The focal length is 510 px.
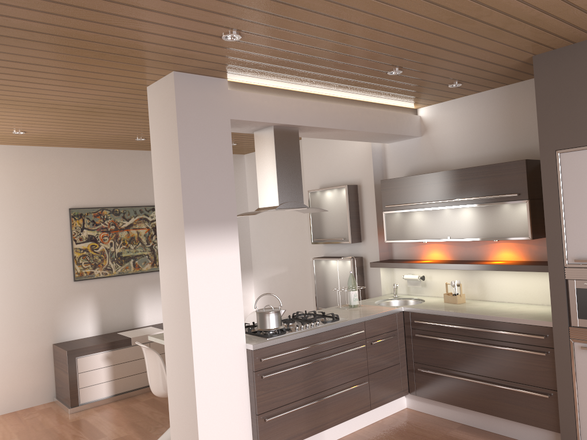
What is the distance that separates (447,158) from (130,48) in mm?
2972

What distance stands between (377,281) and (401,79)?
2.15 m

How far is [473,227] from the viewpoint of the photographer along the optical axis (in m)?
4.12

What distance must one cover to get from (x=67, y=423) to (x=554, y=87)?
4876 millimetres

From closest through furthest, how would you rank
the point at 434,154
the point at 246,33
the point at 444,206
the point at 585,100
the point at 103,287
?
the point at 246,33, the point at 585,100, the point at 444,206, the point at 434,154, the point at 103,287

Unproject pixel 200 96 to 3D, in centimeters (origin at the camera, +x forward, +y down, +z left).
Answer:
(331, -80, 60)

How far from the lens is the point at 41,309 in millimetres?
5328

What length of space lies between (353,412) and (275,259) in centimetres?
297

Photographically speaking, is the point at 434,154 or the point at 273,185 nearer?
the point at 273,185

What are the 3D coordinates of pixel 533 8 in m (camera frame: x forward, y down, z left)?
(2.60, -1.08, -1.23)

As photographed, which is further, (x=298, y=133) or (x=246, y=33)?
(x=298, y=133)

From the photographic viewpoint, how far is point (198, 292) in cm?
323

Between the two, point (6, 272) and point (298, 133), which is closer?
point (298, 133)

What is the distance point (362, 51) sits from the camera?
10.1 ft

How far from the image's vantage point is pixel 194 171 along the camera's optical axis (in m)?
3.25

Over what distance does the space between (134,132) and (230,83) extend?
6.24 ft

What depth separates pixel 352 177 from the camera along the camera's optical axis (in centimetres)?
534

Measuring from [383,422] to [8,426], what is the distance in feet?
11.3

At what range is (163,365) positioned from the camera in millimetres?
3844

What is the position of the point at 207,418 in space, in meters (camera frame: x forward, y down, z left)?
(3.22, 1.26, 0.55)

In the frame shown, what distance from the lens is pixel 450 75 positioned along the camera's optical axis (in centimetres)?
374

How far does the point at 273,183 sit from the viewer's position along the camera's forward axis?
150 inches

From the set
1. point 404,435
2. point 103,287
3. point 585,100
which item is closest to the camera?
point 585,100
